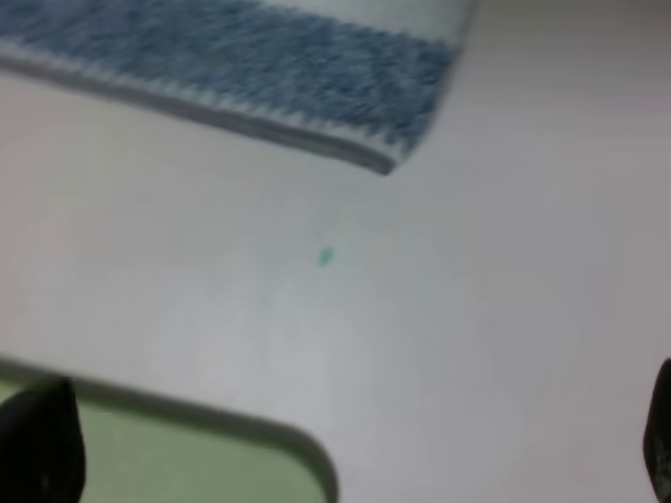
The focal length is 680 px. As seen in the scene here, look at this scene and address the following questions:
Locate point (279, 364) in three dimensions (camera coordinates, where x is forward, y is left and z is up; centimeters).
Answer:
(34.2, 2.8, -5.7)

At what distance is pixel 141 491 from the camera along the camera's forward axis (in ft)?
1.190

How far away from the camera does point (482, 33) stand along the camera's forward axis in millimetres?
304

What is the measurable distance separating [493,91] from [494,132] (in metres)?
0.018

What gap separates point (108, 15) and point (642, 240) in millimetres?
260

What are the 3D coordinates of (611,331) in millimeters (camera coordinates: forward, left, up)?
(319, -127, -36)

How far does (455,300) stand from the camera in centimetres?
32.6

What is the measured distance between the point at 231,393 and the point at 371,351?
75mm

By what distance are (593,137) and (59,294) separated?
269 millimetres

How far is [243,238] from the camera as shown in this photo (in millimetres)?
334

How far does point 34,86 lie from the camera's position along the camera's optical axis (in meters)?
0.336

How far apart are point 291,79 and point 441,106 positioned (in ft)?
0.225

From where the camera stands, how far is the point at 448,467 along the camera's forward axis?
34.1 centimetres

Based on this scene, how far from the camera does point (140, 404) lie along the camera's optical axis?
35.5 cm

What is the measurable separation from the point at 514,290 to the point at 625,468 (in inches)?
3.96

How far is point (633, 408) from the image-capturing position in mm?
324

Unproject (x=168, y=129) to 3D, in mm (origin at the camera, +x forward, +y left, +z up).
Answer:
(330, 80, 59)

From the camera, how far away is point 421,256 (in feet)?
1.063

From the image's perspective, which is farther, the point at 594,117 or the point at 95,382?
the point at 95,382
